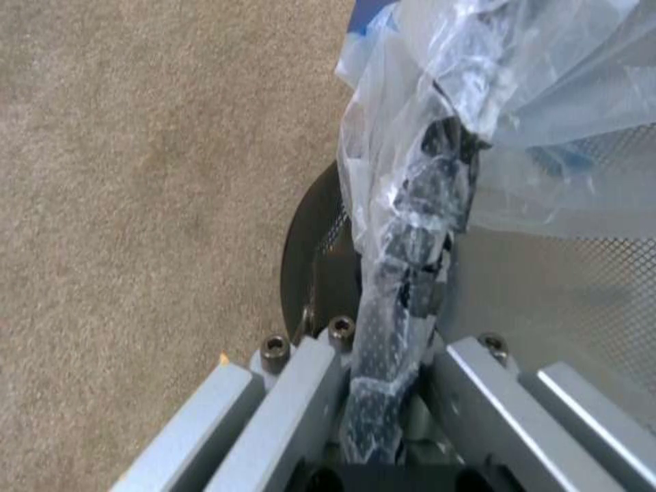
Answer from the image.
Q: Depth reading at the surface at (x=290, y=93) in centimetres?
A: 37.1
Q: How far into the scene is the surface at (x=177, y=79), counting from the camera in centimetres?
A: 35.5
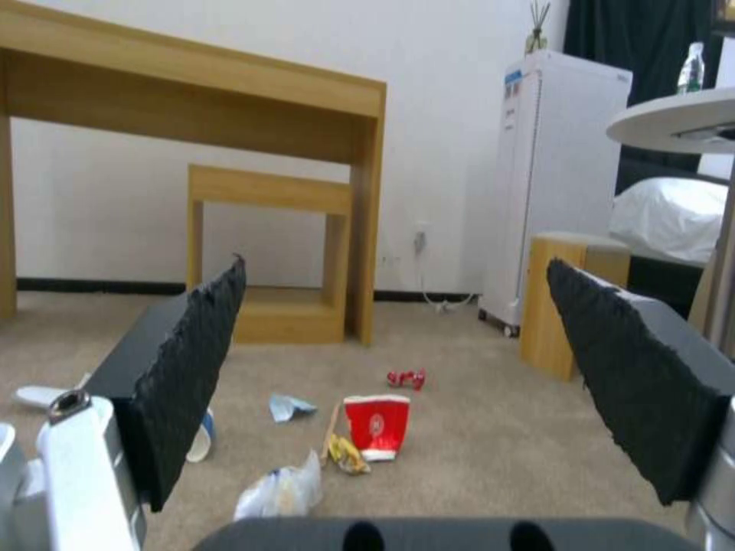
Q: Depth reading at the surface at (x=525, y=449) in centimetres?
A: 96.1
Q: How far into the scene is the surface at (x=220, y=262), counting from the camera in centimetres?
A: 190.6
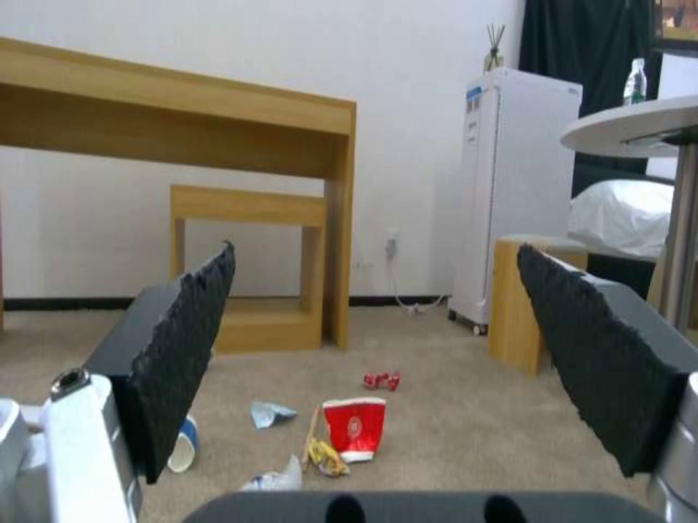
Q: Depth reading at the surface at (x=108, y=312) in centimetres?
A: 169.1
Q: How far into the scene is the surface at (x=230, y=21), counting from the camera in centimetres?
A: 185.2
